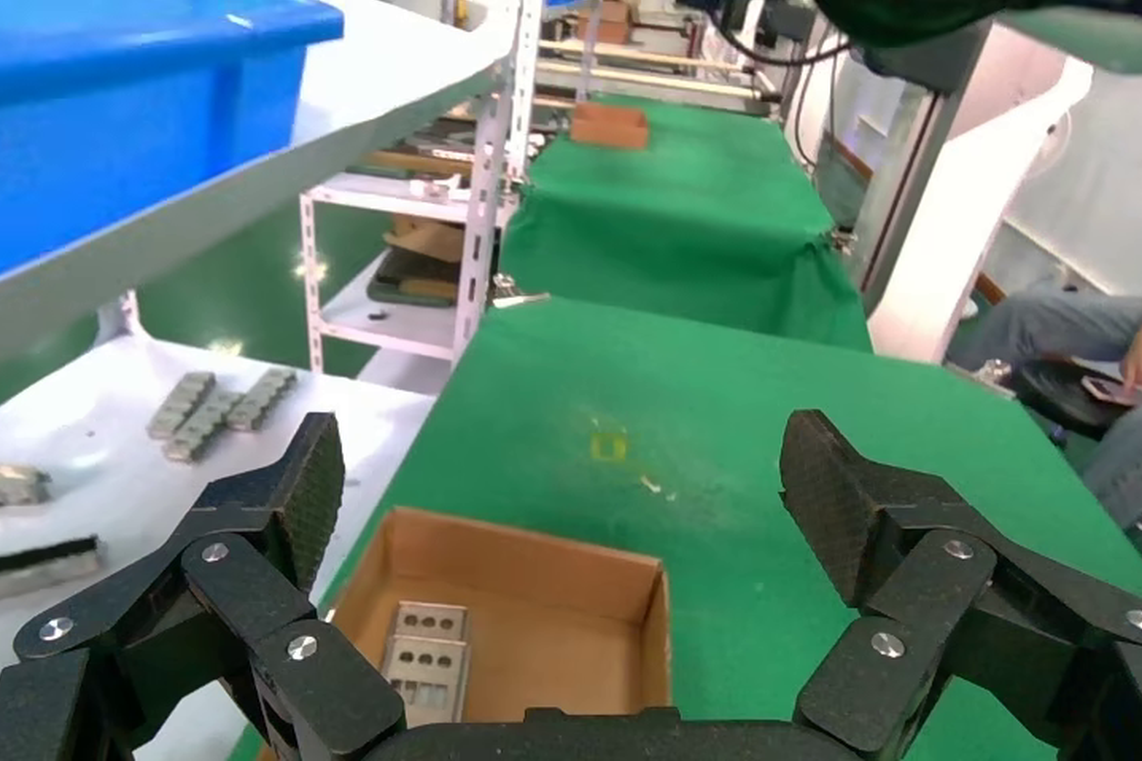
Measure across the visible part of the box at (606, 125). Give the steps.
Real size: about 17.5 cm
Edges: (572, 121), (648, 130)
Size in the image = sqrt((648 - 572)^2 + (130 - 121)^2) = 77 px
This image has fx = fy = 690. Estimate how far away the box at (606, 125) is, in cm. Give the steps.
Depth = focal length * real size / size in the image = 690 * 17.5 / 77 = 156.8 cm
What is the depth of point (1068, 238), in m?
2.700
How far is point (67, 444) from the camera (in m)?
0.703
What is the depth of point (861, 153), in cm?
444.4
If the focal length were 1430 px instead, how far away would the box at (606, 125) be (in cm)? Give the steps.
Depth = focal length * real size / size in the image = 1430 * 17.5 / 77 = 325.0 cm
